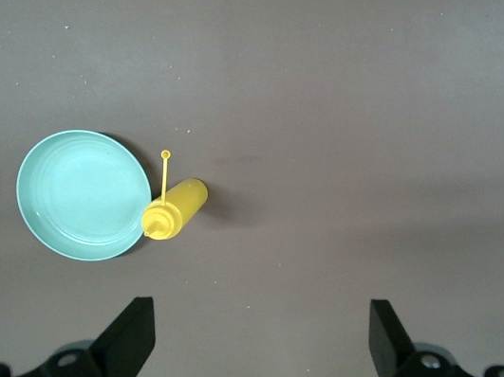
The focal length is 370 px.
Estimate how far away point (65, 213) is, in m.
0.561
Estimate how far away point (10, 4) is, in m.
0.513
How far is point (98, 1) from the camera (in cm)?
51.2
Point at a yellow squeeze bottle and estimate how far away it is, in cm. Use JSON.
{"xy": [166, 215], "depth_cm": 41.2}
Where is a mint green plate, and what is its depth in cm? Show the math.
Position in the image: (84, 188)
Endpoints: (67, 256), (97, 133)
Size in the image = sqrt((97 - 67)^2 + (256 - 133)^2) = 127 px
Real size: about 19.6 cm
Distance from the camera = focal length * real size / size in the image = 370 * 19.6 / 127 = 57.1 cm
